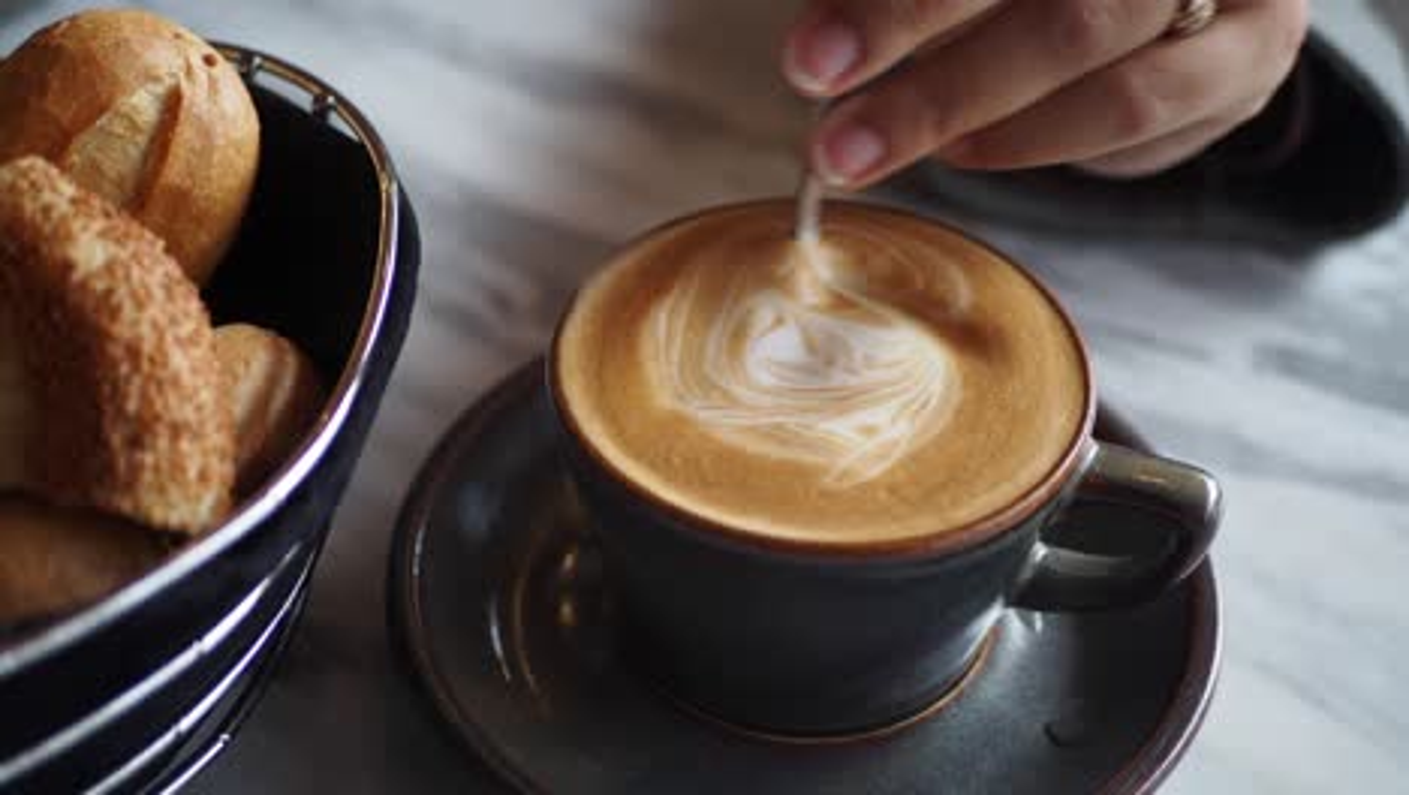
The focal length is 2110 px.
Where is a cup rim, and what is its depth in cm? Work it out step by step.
Location: (829, 546)
Endpoints: (552, 395), (1088, 456)
Apparent size = √((1088 − 552)² + (456 − 395)²) = 539 px
Physical size ≈ 9.4 cm
Distance from the camera = focal length × physical size ÷ apparent size = 2110 × 9.4 ÷ 539 = 36.8 cm
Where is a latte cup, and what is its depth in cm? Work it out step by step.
Location: (844, 576)
Endpoints: (573, 468), (1205, 546)
Apparent size = √((1205 − 573)² + (546 − 468)²) = 637 px
Physical size ≈ 11.6 cm
Distance from the camera = focal length × physical size ÷ apparent size = 2110 × 11.6 ÷ 637 = 38.4 cm
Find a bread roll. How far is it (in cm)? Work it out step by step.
Location: (266, 399)
Endpoints: (263, 329), (269, 474)
Apparent size = √((269 − 263)² + (474 − 329)²) = 145 px
Physical size ≈ 2.5 cm
Distance from the camera = focal length × physical size ÷ apparent size = 2110 × 2.5 ÷ 145 = 36.4 cm
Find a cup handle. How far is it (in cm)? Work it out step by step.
Location: (1136, 570)
Endpoints: (1016, 606), (1208, 474)
Apparent size = √((1208 − 1016)² + (606 − 474)²) = 233 px
Physical size ≈ 4.3 cm
Distance from the camera = focal length × physical size ÷ apparent size = 2110 × 4.3 ÷ 233 = 38.9 cm
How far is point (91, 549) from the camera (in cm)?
33.1
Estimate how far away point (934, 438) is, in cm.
38.8
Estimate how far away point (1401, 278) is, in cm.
52.0
